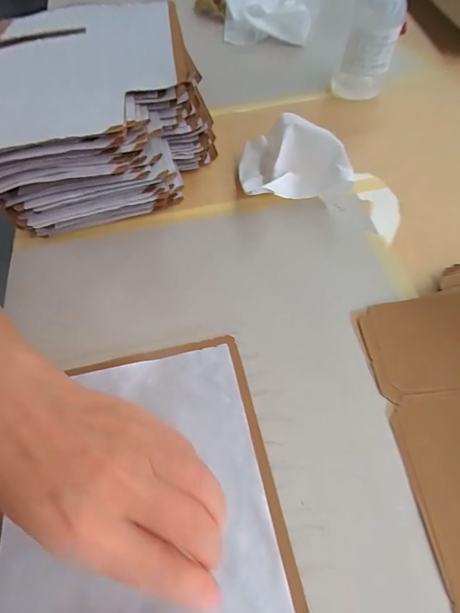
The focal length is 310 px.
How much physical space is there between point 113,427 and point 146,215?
0.753 feet

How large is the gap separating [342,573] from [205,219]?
1.014 ft

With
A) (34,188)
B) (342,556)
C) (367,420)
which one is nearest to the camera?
(342,556)

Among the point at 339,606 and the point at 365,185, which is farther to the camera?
the point at 365,185

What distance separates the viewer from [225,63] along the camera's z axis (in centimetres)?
53.6

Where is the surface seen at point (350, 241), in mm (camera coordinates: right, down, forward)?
(120, -65, 309)

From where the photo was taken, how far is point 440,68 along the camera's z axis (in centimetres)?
38.6

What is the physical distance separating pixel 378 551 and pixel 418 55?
51.5cm

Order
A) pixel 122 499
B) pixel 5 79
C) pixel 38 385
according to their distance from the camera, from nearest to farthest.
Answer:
pixel 122 499 → pixel 38 385 → pixel 5 79

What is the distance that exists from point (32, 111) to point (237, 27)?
37.7 centimetres

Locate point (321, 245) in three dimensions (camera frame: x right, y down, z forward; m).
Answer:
(0.091, -0.060, 0.308)

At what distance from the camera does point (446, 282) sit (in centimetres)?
26.4

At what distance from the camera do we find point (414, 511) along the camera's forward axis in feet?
0.68

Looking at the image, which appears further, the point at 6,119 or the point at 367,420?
the point at 6,119

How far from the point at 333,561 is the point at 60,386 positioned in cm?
20.3

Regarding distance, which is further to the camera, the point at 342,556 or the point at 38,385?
the point at 342,556

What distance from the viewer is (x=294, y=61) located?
499 mm

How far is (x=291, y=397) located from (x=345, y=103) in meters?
0.38

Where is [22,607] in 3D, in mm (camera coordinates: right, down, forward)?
(-124, 179, 185)

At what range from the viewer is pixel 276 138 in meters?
0.33

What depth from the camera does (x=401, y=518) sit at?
0.21 metres

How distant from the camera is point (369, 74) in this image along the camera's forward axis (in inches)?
14.61

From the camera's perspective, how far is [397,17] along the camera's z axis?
0.34m
